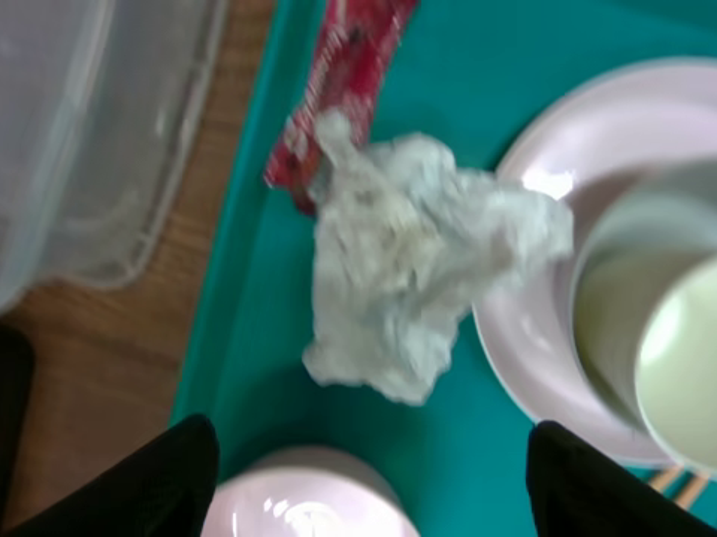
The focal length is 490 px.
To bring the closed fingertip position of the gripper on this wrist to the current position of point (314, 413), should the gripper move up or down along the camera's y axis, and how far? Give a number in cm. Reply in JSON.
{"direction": "down", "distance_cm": 4.1}

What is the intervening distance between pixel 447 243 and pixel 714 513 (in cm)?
21.1

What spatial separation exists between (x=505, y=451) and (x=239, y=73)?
0.233 meters

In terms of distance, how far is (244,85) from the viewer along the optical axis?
0.783ft

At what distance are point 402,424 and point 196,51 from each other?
0.212 metres

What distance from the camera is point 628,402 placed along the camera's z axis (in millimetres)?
163

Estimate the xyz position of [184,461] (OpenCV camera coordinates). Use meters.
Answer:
(-0.029, 0.032, 0.080)

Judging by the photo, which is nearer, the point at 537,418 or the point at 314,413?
the point at 537,418

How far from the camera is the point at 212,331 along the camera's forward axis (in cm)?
24.1

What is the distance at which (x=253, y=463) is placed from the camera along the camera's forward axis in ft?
0.838

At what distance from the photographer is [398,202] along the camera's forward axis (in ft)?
0.647

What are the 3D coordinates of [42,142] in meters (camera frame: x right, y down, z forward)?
(-0.091, -0.036, 0.142)

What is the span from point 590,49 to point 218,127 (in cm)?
18.3

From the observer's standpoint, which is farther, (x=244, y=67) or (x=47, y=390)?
(x=47, y=390)

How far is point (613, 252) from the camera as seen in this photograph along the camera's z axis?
8.05 inches

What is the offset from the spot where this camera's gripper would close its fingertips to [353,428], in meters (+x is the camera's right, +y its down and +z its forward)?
(-0.005, 0.049, 0.157)

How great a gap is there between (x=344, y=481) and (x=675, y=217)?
19.4 cm

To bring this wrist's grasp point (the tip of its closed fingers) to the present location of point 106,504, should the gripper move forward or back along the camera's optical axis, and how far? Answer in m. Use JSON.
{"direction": "back", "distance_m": 0.034}

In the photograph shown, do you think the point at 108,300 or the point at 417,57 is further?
the point at 108,300

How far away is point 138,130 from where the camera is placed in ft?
0.792

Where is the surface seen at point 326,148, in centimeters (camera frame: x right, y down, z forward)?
(-1.3, -4.9, 20.1)

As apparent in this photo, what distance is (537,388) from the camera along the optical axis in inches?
9.08

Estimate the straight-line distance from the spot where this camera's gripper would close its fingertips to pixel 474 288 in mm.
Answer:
105

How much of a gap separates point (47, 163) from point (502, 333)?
0.189 m

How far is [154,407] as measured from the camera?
0.257m
